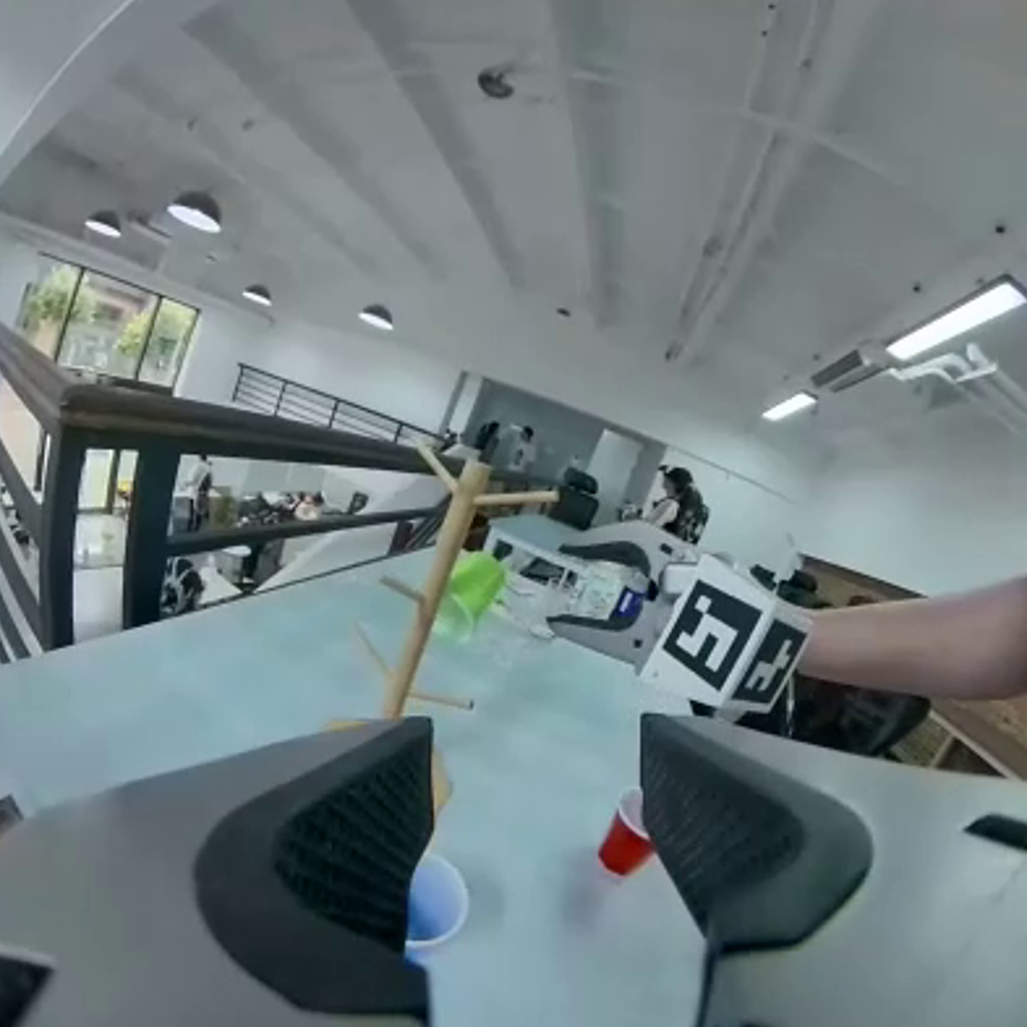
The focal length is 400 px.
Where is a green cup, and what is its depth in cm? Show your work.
Location: (479, 576)
Opposite edges: (447, 639), (489, 555)
Apparent span = sqrt((489 - 447)**2 + (639 - 555)**2) = 94 px
Actual span ~ 9.4 cm
Depth = focal length * actual span / apparent span = 400 * 9.4 / 94 = 40.0 cm
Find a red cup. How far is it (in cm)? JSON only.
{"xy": [625, 847], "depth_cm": 34.0}
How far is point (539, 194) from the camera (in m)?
3.23
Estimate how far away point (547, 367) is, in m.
5.63
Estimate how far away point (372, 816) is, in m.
0.08
